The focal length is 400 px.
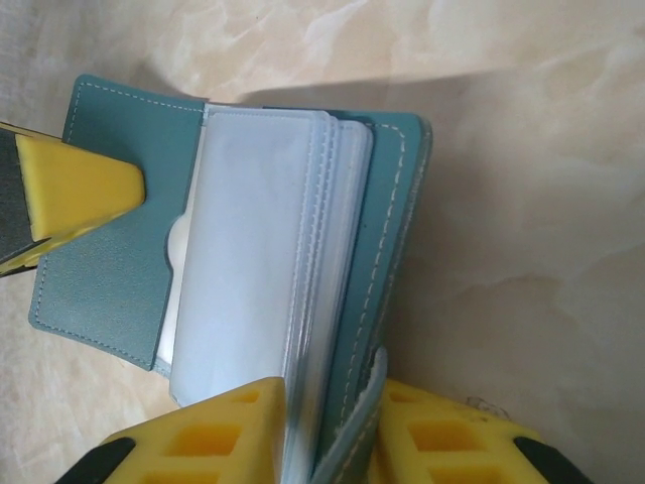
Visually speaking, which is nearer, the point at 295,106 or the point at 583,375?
the point at 583,375

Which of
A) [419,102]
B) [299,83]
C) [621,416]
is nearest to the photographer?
[621,416]

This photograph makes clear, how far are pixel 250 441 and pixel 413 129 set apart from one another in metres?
0.067

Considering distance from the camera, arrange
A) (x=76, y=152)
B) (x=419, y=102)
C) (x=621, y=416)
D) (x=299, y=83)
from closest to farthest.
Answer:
(x=621, y=416) < (x=419, y=102) < (x=299, y=83) < (x=76, y=152)

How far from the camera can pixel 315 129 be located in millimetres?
92

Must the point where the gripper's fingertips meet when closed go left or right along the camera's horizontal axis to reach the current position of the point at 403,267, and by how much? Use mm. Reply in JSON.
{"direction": "right", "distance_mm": 18}

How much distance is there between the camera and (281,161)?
3.93 inches

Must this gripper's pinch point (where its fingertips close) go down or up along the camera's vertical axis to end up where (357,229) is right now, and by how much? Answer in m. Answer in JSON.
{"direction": "up", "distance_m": 0.039}

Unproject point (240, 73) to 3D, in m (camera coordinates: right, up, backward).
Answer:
(-0.027, 0.057, -0.130)

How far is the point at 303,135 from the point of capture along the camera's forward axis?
0.094 meters

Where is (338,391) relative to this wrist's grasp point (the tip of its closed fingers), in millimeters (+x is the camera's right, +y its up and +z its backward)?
(3, 0, -2)

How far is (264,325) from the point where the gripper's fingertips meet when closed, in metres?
0.025

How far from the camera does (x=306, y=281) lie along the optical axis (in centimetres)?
9.8

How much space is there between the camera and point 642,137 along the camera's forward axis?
0.210 ft

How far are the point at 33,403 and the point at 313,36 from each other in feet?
0.983

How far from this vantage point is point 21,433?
0.283 metres

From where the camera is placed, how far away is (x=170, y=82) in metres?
0.157

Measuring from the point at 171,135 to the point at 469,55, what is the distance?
107mm

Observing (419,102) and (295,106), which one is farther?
(295,106)

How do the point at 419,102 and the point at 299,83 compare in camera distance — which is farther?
the point at 299,83

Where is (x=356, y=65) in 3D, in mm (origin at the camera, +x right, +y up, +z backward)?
(9, 46, -100)

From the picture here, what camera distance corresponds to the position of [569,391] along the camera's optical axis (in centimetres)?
7.0

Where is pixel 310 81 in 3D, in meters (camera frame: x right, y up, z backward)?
(-0.003, 0.046, -0.110)

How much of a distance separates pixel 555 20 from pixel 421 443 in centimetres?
8.1

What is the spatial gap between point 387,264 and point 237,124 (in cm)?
5.7

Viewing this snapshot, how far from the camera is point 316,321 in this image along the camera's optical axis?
0.314 feet

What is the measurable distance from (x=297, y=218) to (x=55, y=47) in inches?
9.69
